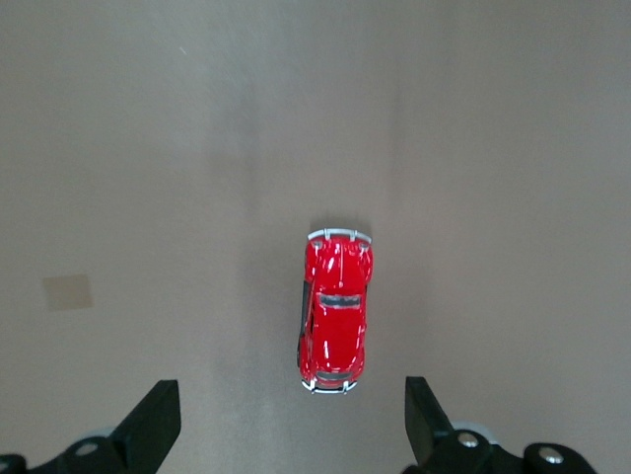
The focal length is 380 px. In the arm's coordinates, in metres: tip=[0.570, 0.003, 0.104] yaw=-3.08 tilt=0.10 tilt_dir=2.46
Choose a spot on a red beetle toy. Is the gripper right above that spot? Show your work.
Red beetle toy: pixel (335, 311)
Going straight down, the gripper lands at: (293, 307)
Offset right in the picture ≈ 0.026 m
Offset up in the picture ≈ 0.009 m
Picture right, in the arm's axes = (cos(yaw), sin(yaw)) = (cos(-3.08), sin(-3.08)) = (-0.998, -0.062)
Picture up, in the arm's axes = (-sin(yaw), cos(yaw)) = (0.062, -0.998)
Move = offset right * picture right + offset up * picture up = 0.026 * (-0.998, -0.062) + 0.009 * (0.062, -0.998) = (-0.025, -0.011) m
New position = tip + move = (0.570, 0.003) + (-0.025, -0.011) = (0.545, -0.008) m
Distance to move = sqrt((-0.025)^2 + (-0.011)^2) = 0.027 m
Lined up (within 0.02 m)? 0.027 >= 0.02, so no
